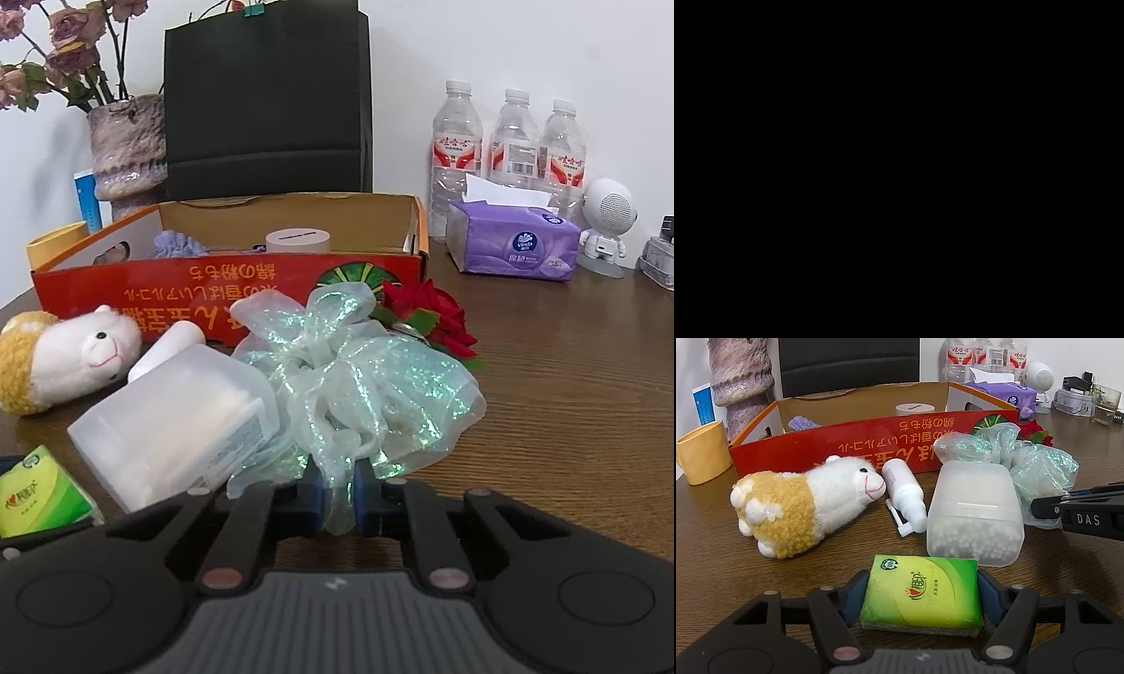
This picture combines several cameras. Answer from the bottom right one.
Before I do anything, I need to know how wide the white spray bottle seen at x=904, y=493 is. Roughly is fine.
30 mm
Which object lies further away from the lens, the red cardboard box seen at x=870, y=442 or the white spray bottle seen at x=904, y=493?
the red cardboard box
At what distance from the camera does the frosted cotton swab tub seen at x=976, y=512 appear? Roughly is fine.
167 mm
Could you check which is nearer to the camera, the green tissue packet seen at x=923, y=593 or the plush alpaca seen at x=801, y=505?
the green tissue packet
